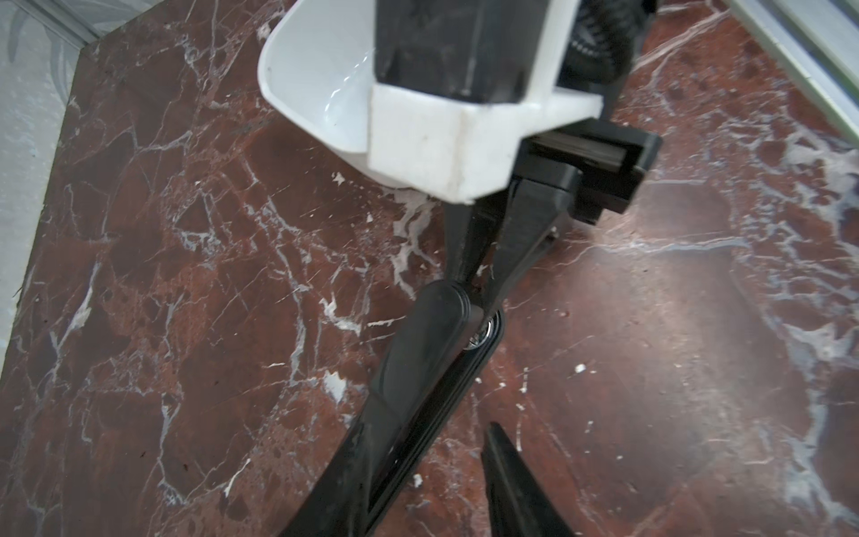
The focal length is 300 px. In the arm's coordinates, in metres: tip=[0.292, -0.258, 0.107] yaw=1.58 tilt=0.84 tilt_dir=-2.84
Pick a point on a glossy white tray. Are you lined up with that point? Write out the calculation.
Glossy white tray: pixel (298, 84)
Going straight down, the gripper lands at: (474, 409)
Gap right in the image ≈ -0.125 m
Gap up in the image ≈ 0.231 m
Image right, in the arm's axes = (cos(yaw), sin(yaw)) = (cos(1.58), sin(1.58)) = (-0.009, 1.000)
Image up, in the arm's axes = (-sin(yaw), cos(yaw)) = (-1.000, -0.009)
Move = gap right × image right + gap up × image up = -0.125 × (-0.009, 1.000) + 0.231 × (-1.000, -0.009) = (-0.230, -0.127) m
New position = tip + move = (0.292, -0.258) + (-0.230, -0.127) = (0.062, -0.385) m
Distance to move = √((-0.230)² + (-0.127)²) = 0.263 m
Lined up (within 0.02 m)? 0.263 ≥ 0.02, so no
